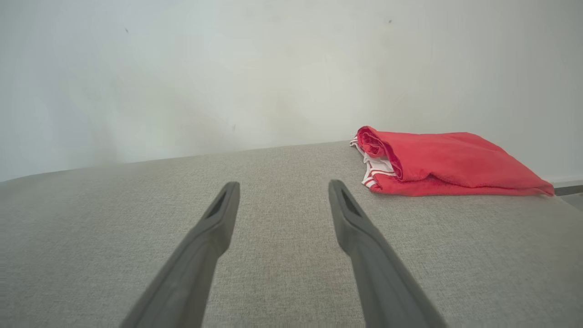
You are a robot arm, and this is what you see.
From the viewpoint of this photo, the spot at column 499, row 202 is 0.24 meters away.
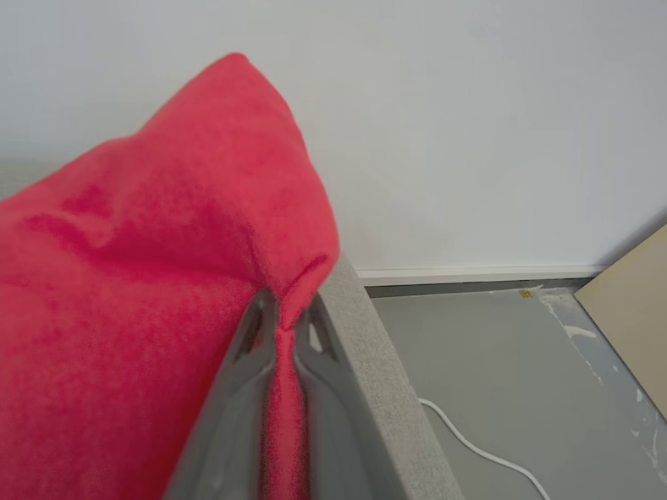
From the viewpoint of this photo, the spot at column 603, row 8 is 0.36 meters away.
